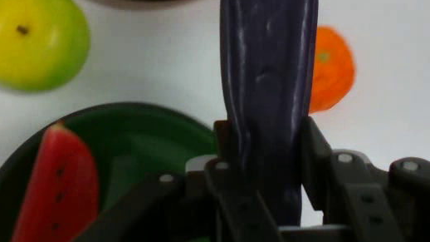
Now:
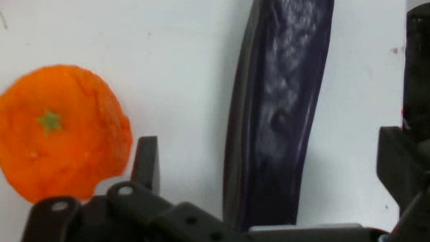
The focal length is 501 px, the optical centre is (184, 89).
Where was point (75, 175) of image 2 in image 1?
[339, 87]
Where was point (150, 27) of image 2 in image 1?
[352, 3]
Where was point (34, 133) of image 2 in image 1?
[316, 63]
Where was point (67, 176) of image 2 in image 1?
[335, 88]
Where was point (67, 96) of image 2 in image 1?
[332, 42]
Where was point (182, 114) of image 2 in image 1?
[378, 58]
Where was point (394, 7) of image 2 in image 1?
out of view
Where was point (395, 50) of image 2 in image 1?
out of view
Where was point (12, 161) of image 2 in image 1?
hidden
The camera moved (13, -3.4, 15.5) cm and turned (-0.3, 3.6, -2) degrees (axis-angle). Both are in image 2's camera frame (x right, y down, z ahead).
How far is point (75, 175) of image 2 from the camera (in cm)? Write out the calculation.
Same point in image 1: (339, 87)
Lens distortion: small
With the camera's turn undone = (339, 87) rotated by (0.3, -3.6, 2) degrees = (305, 89)
Shift in x = 305 - 75 = 230 px
Pixels from centre = 305 - 184 = 121 px
Depth = (focal length * move right - pixels from centre * move ahead) / shift = (501 * 13 - 121 * 15.5) / 230 = (6513 - 1875.5) / 230 = 4637.5 / 230 = 20.2 cm
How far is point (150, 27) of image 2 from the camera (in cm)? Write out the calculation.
Same point in image 1: (352, 3)
Lens distortion: small
With the camera's turn undone = (352, 3) rotated by (0.3, -3.6, 2) degrees = (321, 7)
Shift in x = 321 - 150 = 171 px
Pixels from centre = 321 - 184 = 137 px
Depth = (focal length * move right - pixels from centre * move ahead) / shift = (501 * 13 - 137 * 15.5) / 171 = (6513 - 2123.5) / 171 = 4389.5 / 171 = 25.7 cm
